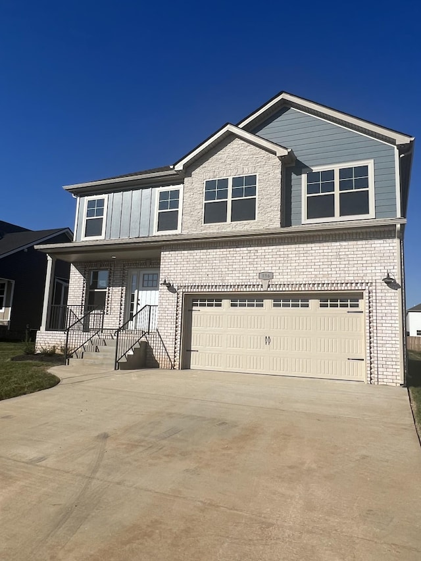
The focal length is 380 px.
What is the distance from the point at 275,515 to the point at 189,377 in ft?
23.3

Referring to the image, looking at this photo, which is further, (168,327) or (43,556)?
(168,327)

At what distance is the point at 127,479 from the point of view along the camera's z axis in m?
3.78

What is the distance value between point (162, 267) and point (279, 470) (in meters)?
9.26

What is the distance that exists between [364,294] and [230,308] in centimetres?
385

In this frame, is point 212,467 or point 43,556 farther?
point 212,467

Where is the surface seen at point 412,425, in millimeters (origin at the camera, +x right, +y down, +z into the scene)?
(3085, 2225, 5816)

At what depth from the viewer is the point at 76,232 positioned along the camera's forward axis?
1509 cm

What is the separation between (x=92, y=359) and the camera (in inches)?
463

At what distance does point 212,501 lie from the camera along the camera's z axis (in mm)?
3340

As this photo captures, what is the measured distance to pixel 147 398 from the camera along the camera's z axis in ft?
24.3

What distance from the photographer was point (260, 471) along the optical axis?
4027 mm

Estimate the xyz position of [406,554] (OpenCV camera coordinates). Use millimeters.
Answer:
(1346, 1881, 2613)

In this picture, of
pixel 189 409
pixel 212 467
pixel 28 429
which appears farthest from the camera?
pixel 189 409

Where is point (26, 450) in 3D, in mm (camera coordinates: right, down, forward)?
(-2184, 2024, 4516)

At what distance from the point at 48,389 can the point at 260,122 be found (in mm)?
10531

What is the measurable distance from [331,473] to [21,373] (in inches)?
337

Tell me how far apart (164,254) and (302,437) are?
8582mm

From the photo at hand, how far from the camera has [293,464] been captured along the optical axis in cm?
421

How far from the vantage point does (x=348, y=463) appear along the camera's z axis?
4.26 meters

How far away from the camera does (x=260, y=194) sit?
12.0 metres

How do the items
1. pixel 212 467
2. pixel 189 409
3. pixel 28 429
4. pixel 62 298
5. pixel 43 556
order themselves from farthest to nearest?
1. pixel 62 298
2. pixel 189 409
3. pixel 28 429
4. pixel 212 467
5. pixel 43 556

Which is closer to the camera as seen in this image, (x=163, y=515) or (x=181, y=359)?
(x=163, y=515)
